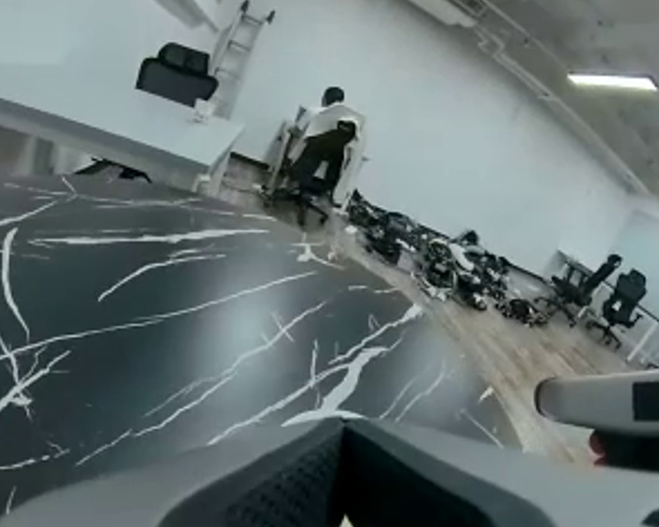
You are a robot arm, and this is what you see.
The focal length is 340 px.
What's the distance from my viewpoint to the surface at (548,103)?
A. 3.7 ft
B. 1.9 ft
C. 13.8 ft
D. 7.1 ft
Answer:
C.
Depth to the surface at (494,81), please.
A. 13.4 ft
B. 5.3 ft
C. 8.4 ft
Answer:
A.
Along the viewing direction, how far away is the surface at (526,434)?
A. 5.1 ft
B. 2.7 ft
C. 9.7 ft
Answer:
A.
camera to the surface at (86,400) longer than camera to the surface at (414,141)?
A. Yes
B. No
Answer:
B.
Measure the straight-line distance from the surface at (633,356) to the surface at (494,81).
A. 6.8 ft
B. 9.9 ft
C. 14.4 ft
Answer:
C.
